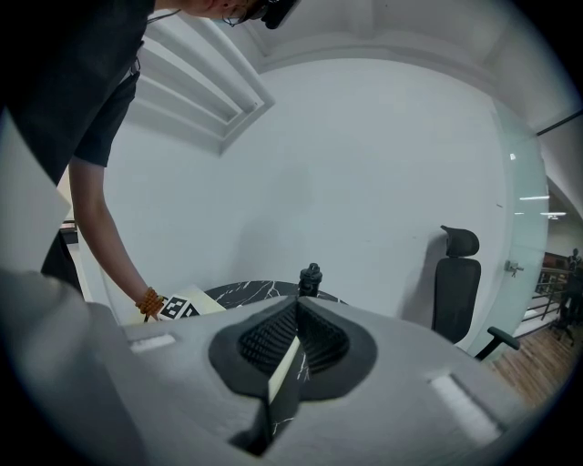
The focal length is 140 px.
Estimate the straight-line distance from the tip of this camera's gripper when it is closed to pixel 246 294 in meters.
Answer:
0.62

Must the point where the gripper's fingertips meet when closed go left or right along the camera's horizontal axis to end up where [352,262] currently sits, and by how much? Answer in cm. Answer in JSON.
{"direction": "right", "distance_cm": 37.4}

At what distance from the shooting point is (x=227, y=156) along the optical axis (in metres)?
1.10

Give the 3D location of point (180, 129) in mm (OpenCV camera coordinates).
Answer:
(-879, -787, 743)

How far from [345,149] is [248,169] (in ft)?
2.44

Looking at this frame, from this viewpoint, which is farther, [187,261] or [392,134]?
[187,261]

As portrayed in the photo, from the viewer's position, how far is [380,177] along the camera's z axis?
2.360 feet

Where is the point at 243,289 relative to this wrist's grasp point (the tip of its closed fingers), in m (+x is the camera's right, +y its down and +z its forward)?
(-0.251, 0.256, 0.549)

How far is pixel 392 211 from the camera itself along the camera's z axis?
71.2cm

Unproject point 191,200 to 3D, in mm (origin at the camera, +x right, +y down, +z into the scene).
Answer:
(-859, -250, 993)

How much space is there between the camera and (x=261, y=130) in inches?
37.97

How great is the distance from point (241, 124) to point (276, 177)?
69.1 centimetres

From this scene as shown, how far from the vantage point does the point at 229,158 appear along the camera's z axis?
43.03 inches

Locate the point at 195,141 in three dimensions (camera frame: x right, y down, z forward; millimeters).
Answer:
(-825, -748, 890)

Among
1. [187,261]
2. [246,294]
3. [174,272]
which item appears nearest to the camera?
[246,294]

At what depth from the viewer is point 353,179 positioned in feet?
2.54

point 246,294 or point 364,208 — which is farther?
point 364,208

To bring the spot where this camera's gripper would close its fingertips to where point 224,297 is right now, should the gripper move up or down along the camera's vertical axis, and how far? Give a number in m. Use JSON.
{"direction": "down", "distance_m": 0.257}

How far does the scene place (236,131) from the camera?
1055mm

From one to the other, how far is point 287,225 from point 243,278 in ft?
2.06

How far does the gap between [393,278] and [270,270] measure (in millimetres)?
854

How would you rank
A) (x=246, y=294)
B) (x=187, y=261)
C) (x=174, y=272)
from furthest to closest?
(x=187, y=261) → (x=174, y=272) → (x=246, y=294)

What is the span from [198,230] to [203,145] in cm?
76.8

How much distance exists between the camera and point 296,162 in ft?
2.91

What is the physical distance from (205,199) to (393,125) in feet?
5.20

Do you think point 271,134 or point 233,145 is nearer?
point 271,134

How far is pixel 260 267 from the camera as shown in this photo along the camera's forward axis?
1.05m
